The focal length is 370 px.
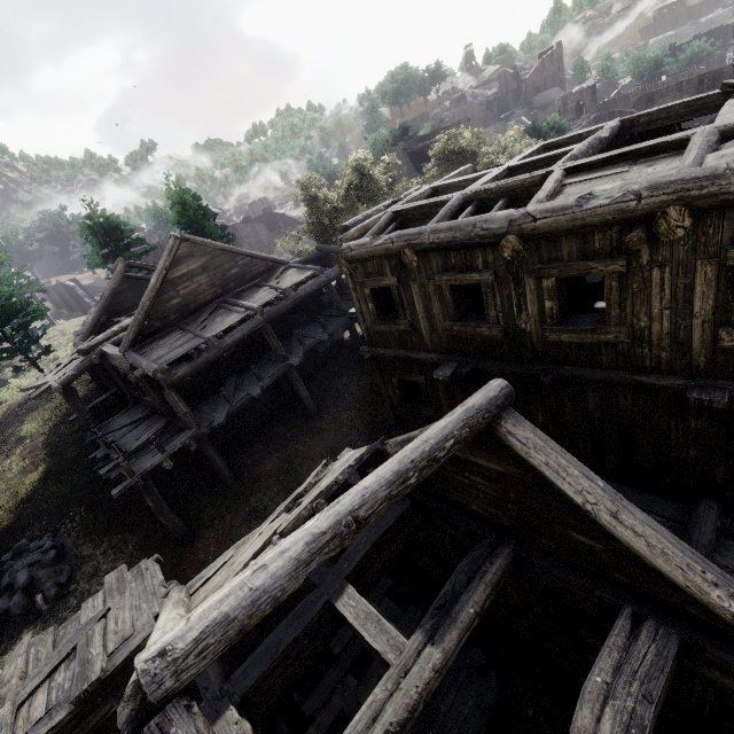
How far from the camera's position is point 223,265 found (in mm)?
16531

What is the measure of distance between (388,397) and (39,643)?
982cm

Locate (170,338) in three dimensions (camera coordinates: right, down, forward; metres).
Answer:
(-7.84, -1.12, 14.63)

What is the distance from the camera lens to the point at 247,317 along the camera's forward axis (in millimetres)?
15312

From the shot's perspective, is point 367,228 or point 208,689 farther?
point 367,228

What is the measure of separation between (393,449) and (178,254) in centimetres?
1308

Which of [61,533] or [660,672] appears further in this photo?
[61,533]

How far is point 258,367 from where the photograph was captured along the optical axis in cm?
1534

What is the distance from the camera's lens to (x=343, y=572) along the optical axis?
21.7ft

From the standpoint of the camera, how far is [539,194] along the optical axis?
22.2 ft

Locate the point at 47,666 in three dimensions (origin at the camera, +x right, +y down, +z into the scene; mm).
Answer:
(-6170, 5794, 7090)

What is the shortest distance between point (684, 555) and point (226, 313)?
15.5 metres

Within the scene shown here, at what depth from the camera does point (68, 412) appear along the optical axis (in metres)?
23.1

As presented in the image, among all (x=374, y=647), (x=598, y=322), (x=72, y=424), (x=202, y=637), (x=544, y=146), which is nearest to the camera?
(x=202, y=637)

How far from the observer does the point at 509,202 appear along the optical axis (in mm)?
7891

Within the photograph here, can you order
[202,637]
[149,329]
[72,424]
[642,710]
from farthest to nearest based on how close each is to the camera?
[72,424] → [149,329] → [642,710] → [202,637]

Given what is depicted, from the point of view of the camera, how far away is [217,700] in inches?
216

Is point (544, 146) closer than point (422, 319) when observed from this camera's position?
No

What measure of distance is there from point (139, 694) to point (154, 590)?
6014 mm

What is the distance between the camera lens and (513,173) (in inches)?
381

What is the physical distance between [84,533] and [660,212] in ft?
66.9

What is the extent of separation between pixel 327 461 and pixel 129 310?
79.1 ft

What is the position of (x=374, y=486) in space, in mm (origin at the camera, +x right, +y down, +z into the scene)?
(82, 1324, 4055)
